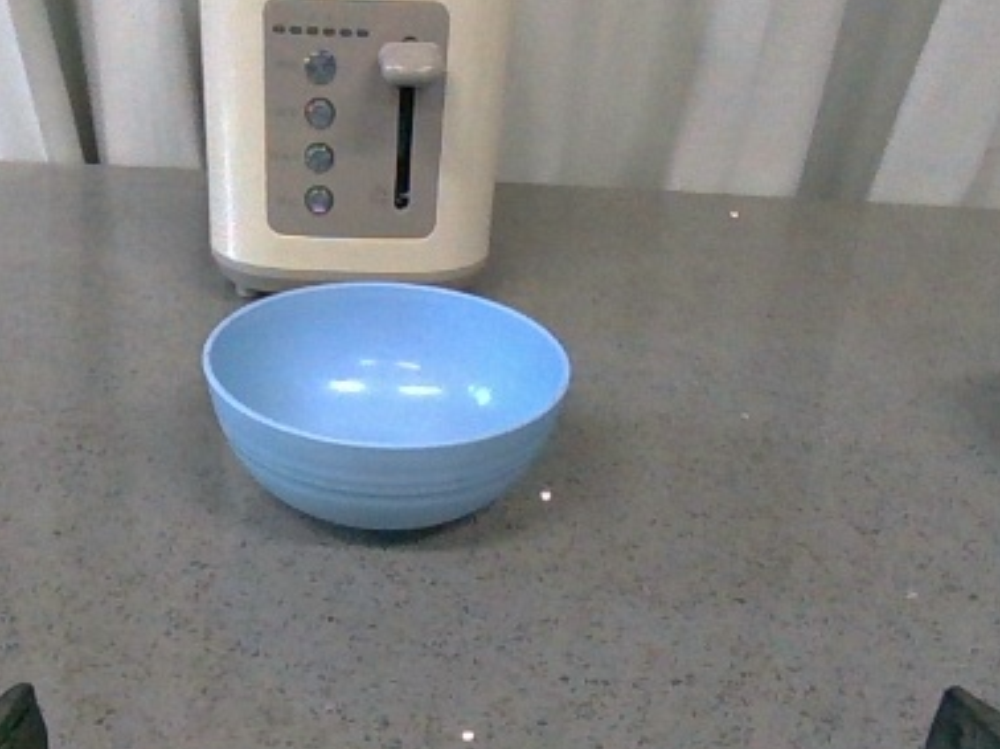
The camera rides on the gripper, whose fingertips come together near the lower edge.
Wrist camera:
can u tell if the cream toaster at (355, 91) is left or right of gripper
left
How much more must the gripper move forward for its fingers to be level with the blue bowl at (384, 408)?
32.7 centimetres
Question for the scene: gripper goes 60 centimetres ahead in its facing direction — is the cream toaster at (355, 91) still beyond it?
no
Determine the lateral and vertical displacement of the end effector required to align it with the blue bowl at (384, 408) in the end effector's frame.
0.5 centimetres left and 11.9 centimetres down
